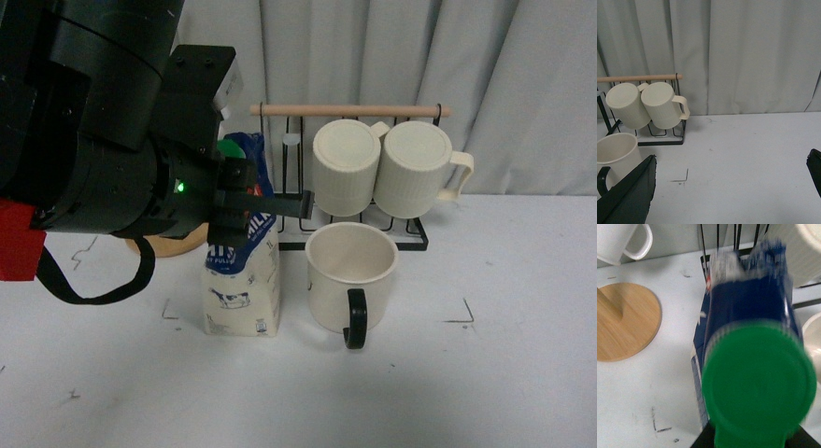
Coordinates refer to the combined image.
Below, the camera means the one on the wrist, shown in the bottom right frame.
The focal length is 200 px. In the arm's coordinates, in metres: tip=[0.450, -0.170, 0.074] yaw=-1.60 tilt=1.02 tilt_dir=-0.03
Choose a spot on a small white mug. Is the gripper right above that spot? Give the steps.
Small white mug: pixel (608, 241)
Where the gripper would land: (742, 384)
Error right in the image ≈ -0.116 m
Error up in the image ≈ 0.134 m
Image right, in the arm's axes = (cos(yaw), sin(yaw)) = (cos(-1.60), sin(-1.60)) = (-0.029, -1.000)
Image up, in the arm's axes = (-sin(yaw), cos(yaw)) = (1.000, -0.029)
Move = error right × image right + error up × image up = -0.116 × (-0.029, -1.000) + 0.134 × (1.000, -0.029) = (0.137, 0.112) m
Goal = tip + move = (0.450, -0.170) + (0.137, 0.112) = (0.587, -0.058) m
Distance to move = √(0.137² + 0.112²) = 0.177 m
Lined up (within 0.02 m)? 0.177 ≥ 0.02, so no
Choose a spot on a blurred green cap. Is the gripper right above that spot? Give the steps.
Blurred green cap: pixel (759, 384)
Where the gripper would land: (742, 384)
Error right in the image ≈ -0.001 m
Error up in the image ≈ -0.013 m
Image right, in the arm's axes = (cos(yaw), sin(yaw)) = (cos(-1.60), sin(-1.60)) = (-0.029, -1.000)
Image up, in the arm's axes = (-sin(yaw), cos(yaw)) = (1.000, -0.029)
Move = error right × image right + error up × image up = -0.001 × (-0.029, -1.000) + (-0.013) × (1.000, -0.029) = (-0.013, 0.001) m
Goal = tip + move = (0.450, -0.170) + (-0.013, 0.001) = (0.437, -0.169) m
Distance to move = √((-0.013)² + 0.001²) = 0.013 m
Lined up (within 0.02 m)? 0.013 < 0.02, so yes
